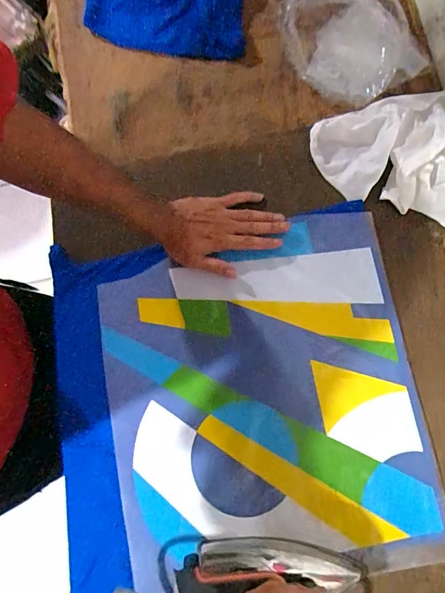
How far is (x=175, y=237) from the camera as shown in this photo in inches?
20.95

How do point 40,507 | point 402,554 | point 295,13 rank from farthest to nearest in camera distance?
point 40,507
point 295,13
point 402,554

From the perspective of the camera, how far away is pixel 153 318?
0.563 metres

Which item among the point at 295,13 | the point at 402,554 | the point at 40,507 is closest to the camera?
the point at 402,554

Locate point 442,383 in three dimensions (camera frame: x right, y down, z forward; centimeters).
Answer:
(30.7, 12.0, 52.0)

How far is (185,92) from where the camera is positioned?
63.5cm

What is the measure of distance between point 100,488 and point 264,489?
0.216 m

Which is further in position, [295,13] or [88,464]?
[295,13]

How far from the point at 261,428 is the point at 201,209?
314 mm

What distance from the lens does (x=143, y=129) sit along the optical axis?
0.658 meters

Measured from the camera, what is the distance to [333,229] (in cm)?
55.9

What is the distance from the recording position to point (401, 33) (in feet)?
1.917

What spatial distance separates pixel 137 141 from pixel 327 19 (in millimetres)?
381

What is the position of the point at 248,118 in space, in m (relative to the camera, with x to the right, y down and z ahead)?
(0.045, -0.292, 0.623)

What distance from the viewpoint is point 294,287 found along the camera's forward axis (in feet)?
1.826

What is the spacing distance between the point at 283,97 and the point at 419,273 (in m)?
0.357

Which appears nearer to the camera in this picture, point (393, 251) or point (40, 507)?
point (393, 251)

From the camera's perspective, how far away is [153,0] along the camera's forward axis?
0.635 metres

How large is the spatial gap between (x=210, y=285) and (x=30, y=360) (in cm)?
29.6

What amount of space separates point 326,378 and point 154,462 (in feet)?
0.839

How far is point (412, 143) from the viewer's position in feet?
1.752

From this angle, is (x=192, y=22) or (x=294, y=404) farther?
(x=192, y=22)

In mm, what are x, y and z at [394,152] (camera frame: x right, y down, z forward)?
(253, -211, 544)
